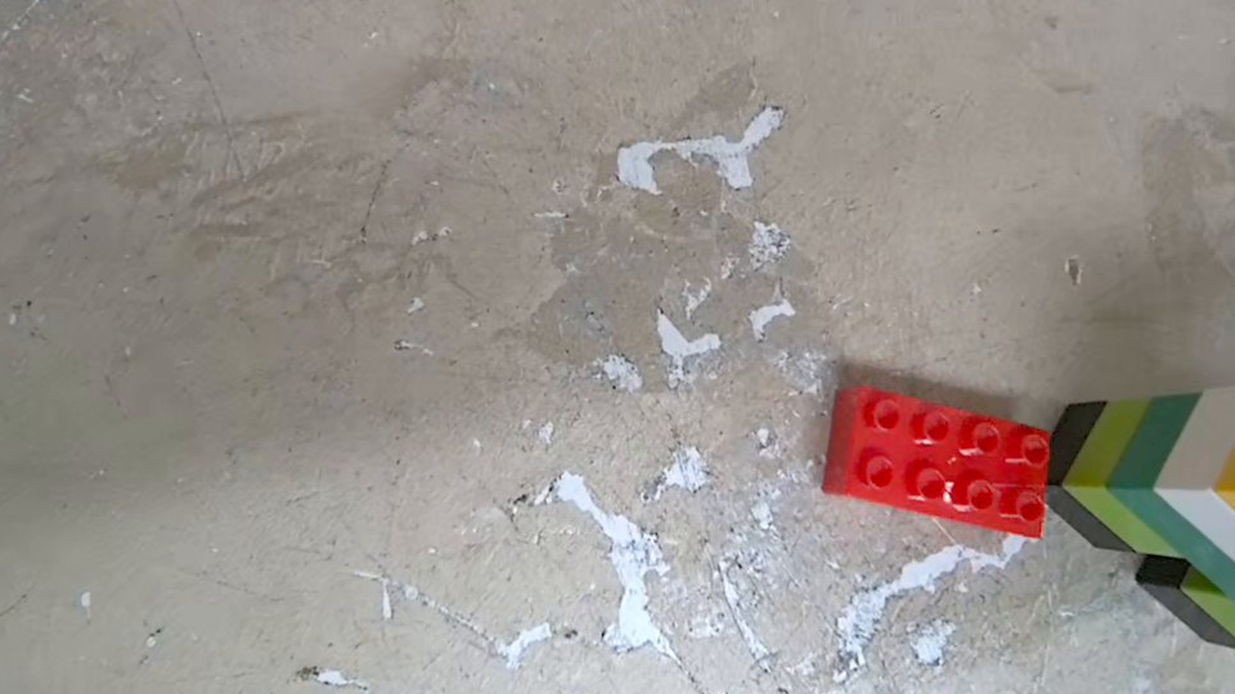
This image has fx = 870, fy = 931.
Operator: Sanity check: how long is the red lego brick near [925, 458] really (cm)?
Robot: 6.8 centimeters
